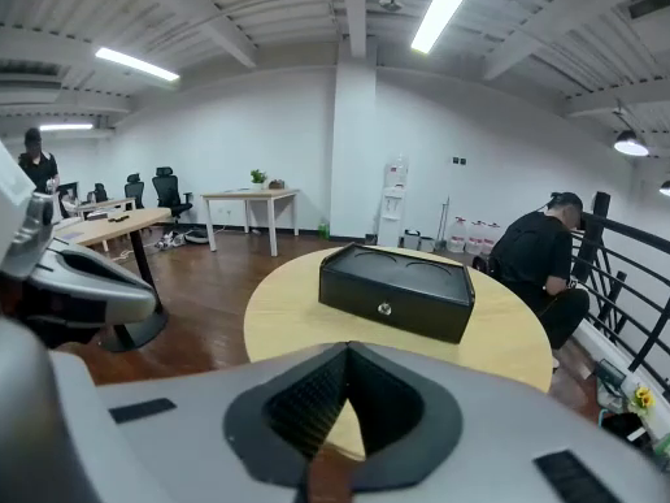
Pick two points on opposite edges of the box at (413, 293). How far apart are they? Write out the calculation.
Physical size ~ 23.6 cm
Edge pixels: (319, 269), (472, 308)
Size in pixels = sqrt((472 - 319)**2 + (308 - 269)**2) = 158 px
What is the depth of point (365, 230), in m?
2.86
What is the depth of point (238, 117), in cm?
255.2
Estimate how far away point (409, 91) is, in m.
2.25
